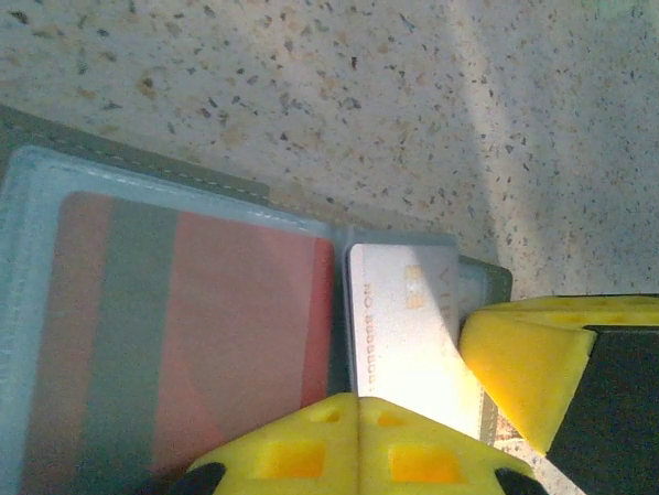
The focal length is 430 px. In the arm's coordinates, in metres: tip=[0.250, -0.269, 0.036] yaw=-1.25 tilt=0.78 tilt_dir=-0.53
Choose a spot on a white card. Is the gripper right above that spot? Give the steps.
White card: pixel (402, 332)
Where the gripper would land: (301, 393)
Offset right in the picture: about 0.024 m
Offset up in the picture: about 0.015 m
Picture right, in the arm's axes = (cos(yaw), sin(yaw)) = (cos(-1.25), sin(-1.25)) = (0.315, -0.949)
Picture up, in the arm's axes = (-sin(yaw), cos(yaw)) = (0.949, 0.315)
Move = offset right * picture right + offset up * picture up = 0.024 * (0.315, -0.949) + 0.015 * (0.949, 0.315) = (0.022, -0.018) m
New position = tip + move = (0.250, -0.269) + (0.022, -0.018) = (0.272, -0.287) m
Distance to move = sqrt(0.022^2 + (-0.018)^2) = 0.028 m
Lined up (within 0.02 m)? 0.028 >= 0.02, so no
